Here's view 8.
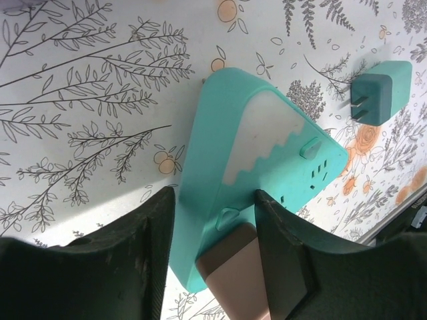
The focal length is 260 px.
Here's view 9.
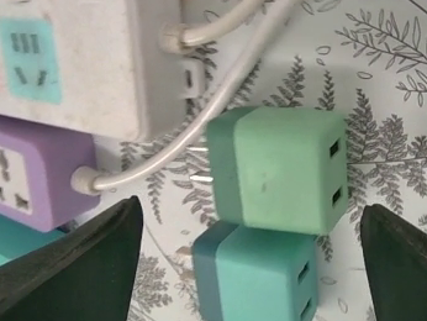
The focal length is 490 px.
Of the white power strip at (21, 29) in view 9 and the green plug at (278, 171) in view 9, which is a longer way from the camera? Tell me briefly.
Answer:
The farther one is the white power strip.
